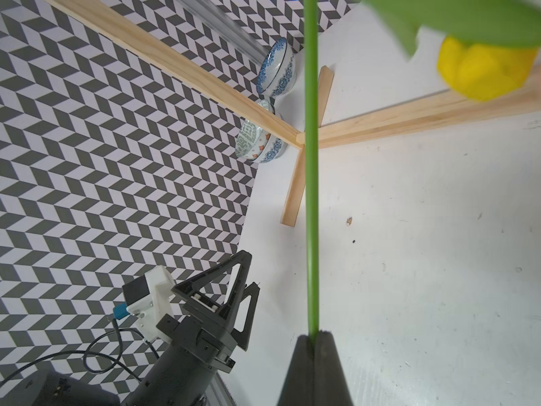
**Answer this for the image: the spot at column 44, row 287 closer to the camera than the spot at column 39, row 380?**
no

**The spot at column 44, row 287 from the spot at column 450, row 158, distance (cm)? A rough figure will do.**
Approximately 66cm.

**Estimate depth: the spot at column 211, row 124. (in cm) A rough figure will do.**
It's roughly 59cm from the lens.

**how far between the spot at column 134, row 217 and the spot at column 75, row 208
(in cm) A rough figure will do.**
9cm or so.

